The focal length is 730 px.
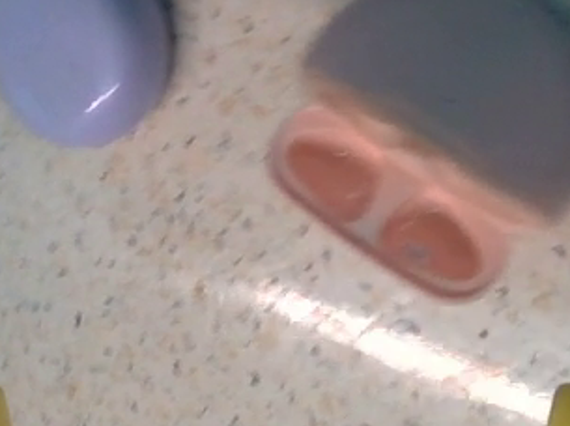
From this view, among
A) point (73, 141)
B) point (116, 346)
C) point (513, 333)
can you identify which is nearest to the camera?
point (513, 333)

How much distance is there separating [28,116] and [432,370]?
4.24 inches

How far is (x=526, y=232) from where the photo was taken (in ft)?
0.457

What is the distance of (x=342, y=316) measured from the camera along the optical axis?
165 millimetres

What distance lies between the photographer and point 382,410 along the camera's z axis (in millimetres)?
167

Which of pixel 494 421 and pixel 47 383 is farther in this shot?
pixel 47 383

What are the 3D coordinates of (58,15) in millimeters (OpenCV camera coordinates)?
(-49, -43, 155)

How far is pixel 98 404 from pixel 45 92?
9.7cm

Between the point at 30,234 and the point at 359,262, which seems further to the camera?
the point at 30,234

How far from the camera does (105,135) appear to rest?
16.5cm

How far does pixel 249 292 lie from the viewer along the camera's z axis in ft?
0.578

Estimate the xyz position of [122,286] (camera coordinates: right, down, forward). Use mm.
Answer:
(-44, 20, 197)

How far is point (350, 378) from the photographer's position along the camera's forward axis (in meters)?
0.169

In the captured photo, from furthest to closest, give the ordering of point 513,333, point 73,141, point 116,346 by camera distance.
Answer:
point 116,346 → point 73,141 → point 513,333

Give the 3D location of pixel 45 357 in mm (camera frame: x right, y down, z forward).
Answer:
(-72, 43, 222)

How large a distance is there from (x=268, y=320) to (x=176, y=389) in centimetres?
3.9

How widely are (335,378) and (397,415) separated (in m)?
0.016

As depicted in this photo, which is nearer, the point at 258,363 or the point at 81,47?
the point at 81,47

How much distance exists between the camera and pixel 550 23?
0.125 meters

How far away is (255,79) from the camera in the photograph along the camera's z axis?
0.160m

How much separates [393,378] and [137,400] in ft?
0.260

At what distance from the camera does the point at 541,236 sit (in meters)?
0.138
